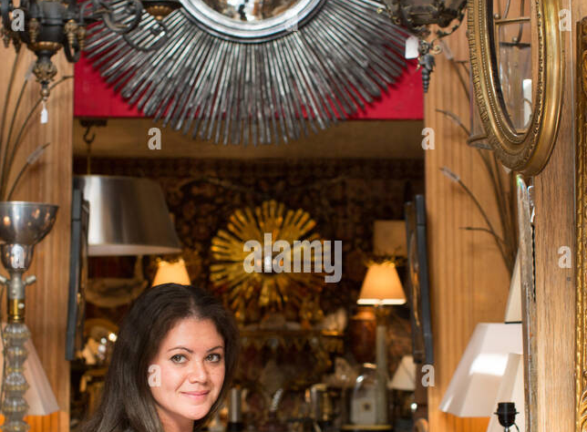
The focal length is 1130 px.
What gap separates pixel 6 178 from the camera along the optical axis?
501 cm

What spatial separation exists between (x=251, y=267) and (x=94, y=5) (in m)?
4.31

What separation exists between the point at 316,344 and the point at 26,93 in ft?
13.3

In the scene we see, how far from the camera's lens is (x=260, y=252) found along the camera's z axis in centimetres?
893

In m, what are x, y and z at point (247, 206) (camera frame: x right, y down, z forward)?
(-0.36, -0.07, 8.92)

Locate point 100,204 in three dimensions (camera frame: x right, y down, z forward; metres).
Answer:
(-0.90, -0.05, 5.30)

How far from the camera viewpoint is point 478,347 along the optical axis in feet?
13.9

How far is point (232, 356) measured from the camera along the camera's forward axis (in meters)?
2.28

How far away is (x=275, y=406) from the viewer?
8.15 meters

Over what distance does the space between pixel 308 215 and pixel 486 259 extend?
372 centimetres

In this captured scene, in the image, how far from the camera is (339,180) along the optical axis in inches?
351

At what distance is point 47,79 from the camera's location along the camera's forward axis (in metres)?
4.02

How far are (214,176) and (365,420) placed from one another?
2679 millimetres

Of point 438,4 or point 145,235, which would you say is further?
point 145,235

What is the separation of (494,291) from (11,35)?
8.11 ft

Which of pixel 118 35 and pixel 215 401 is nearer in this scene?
pixel 215 401

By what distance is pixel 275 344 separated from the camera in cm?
861

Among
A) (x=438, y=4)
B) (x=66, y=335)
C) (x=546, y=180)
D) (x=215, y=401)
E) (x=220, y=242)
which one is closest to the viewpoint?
(x=215, y=401)

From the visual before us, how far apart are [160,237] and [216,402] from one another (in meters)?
3.28

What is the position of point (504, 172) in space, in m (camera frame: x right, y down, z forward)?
(0.95, -0.19, 5.14)

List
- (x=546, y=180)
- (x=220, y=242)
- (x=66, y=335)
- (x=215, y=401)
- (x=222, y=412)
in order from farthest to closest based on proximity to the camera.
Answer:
(x=220, y=242) → (x=222, y=412) → (x=66, y=335) → (x=546, y=180) → (x=215, y=401)

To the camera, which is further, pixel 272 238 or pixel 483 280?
pixel 272 238

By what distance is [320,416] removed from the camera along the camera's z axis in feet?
24.7
